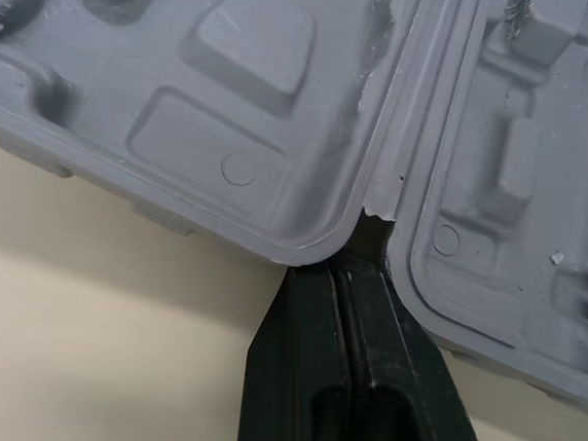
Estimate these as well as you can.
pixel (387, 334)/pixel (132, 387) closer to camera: Pixel (387, 334).
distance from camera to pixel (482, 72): 116mm.
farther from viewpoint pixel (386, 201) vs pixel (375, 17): Pixel (375, 17).
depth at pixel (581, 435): 106mm.
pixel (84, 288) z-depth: 96mm.
